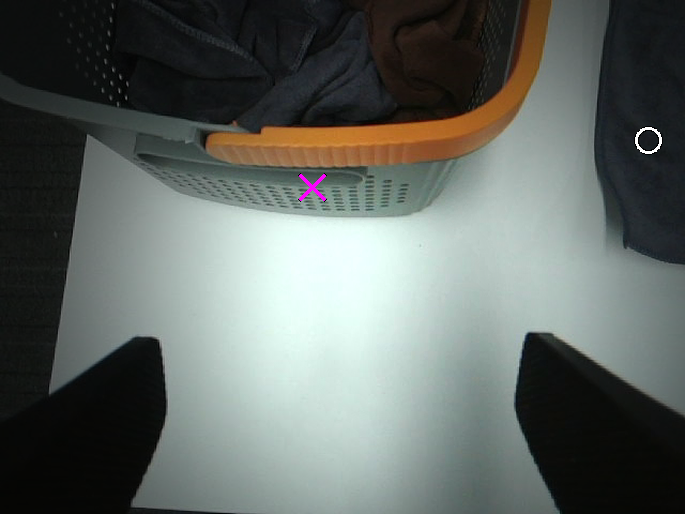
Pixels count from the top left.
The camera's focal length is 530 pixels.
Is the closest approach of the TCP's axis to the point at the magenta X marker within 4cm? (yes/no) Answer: Yes
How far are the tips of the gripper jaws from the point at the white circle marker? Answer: 39.0cm away.
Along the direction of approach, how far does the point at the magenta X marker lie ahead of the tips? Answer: 20.1cm along the approach axis.
